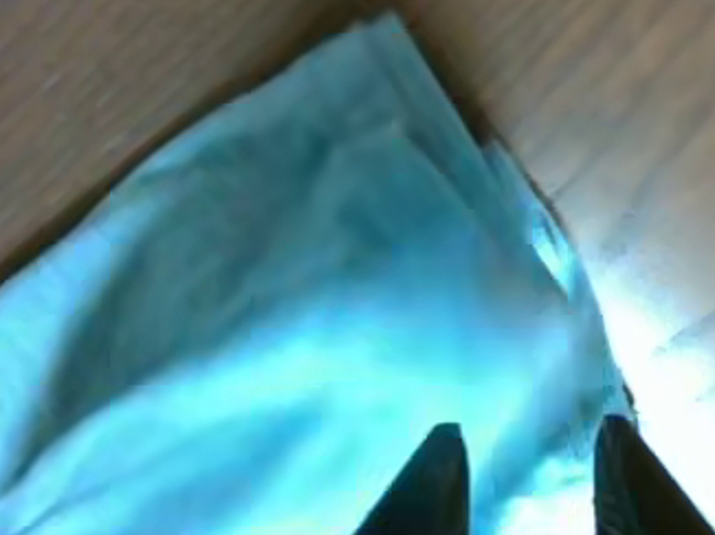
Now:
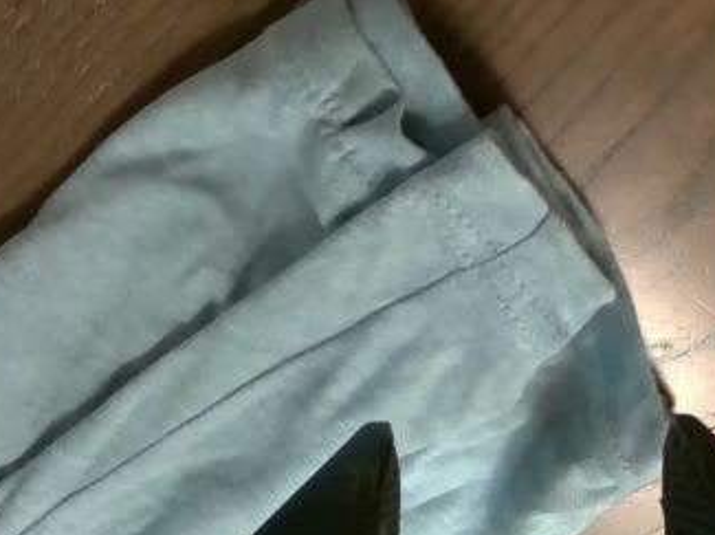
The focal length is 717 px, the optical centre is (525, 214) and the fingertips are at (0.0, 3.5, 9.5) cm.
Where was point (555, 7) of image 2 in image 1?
[507, 76]
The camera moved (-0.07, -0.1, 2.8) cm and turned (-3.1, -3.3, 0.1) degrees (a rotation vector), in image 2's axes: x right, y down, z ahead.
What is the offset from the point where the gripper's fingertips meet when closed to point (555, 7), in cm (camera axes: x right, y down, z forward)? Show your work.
Match in image 1: (507, 76)
Lens distortion: small
Without the rotation = (507, 76) rotated by (3.1, 3.3, -0.1) degrees = (548, 35)
Parallax in y = 35 − 7 = 28 px
Pixels from centre = 35 − 214 = -179 px
Depth = (focal length × move down − pixels from centre × move ahead) ÷ parallax = (717 × (-0.1) − (-179) × 2.8) ÷ 28 = (-71.7 − (-501.2)) ÷ 28 = 429.5 ÷ 28 = 15.3 cm
Right of the camera = (x − centre x) × depth ÷ focal length = (555 − 525) × 15.3 ÷ 717 = 0.6 cm
Down from the camera = (y − centre y) × depth ÷ focal length = (7 − 214) × 15.3 ÷ 717 = -4.4 cm
From the fingertips = (right, down, depth) − fingertips = (0.6, -4.4, 15.3) − (0.0, 3.5, 9.5) = (0.6, -7.9, 5.8) cm
Is that point where the fingertips would close? no
